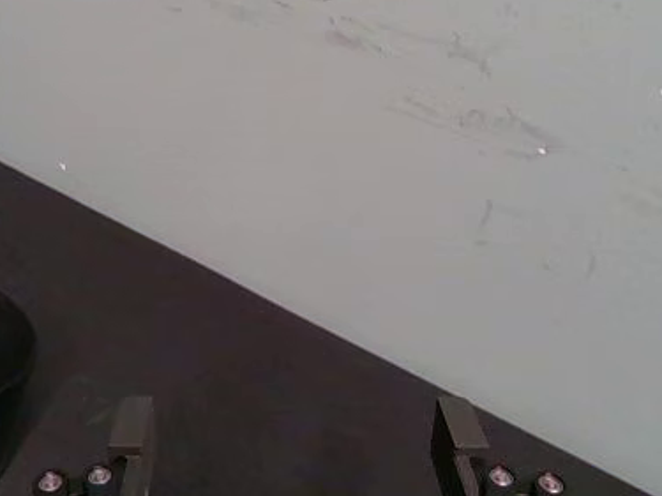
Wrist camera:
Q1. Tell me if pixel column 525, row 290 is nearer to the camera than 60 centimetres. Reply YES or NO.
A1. YES

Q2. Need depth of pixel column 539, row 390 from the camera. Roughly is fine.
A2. 43 centimetres

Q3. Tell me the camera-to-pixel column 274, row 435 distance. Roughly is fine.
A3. 34 centimetres

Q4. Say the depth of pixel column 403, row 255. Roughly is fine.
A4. 41 centimetres

